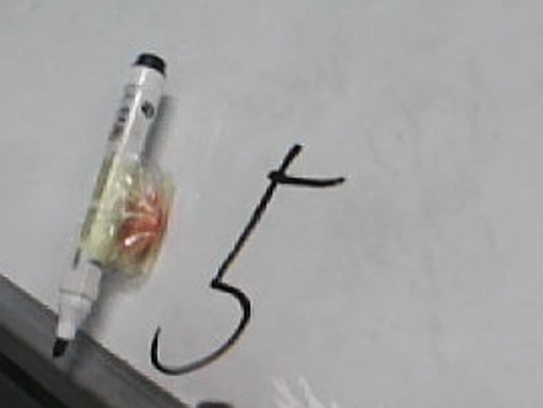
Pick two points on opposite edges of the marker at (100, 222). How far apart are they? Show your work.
True size ≈ 12.7 cm
Opposite edges: (56, 356), (155, 57)
Apparent size = √((155 − 56)² + (356 − 57)²) = 315 px
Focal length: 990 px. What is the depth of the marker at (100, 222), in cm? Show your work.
Depth = focal length × true size / apparent size = 990 × 12.7 / 315 = 39.9 cm
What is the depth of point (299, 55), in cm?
38.5
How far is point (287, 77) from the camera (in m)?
0.385
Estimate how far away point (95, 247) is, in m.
0.386
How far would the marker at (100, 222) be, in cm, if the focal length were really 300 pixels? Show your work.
Depth = focal length × true size / apparent size = 300 × 12.7 / 315 = 12.1 cm
